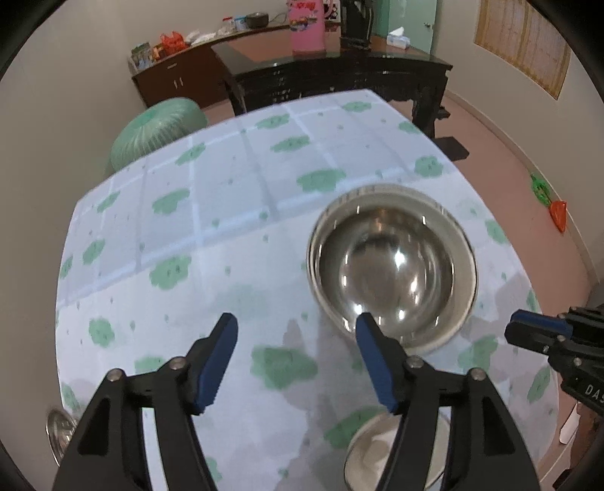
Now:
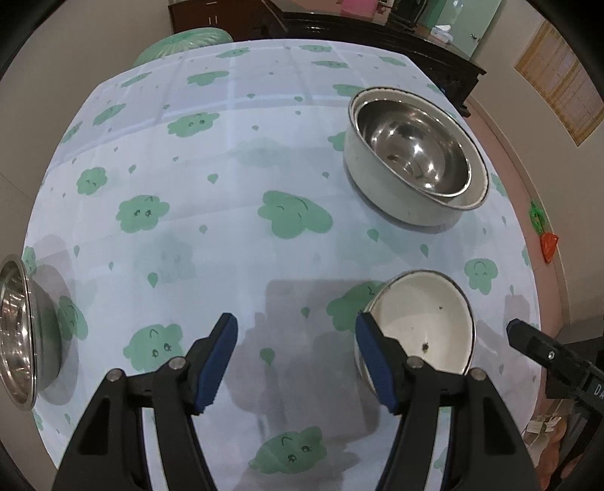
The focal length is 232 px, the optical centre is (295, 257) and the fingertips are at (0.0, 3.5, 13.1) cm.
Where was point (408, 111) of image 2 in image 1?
[377, 215]
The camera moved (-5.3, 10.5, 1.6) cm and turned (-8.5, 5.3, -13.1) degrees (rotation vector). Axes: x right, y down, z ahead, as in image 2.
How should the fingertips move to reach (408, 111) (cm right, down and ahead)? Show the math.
In image 1: (377, 215)
Lens distortion: too large to triangulate
Depth: about 19.2 cm
Right of the camera: about 12.2 cm
Down from the camera: about -15.8 cm
From the fingertips = (right, down, depth) - fingertips = (12.2, -15.8, 19.2) - (0.0, 3.5, 13.1) = (12.2, -19.3, 6.1) cm
Would closing now pinch that exact spot? no
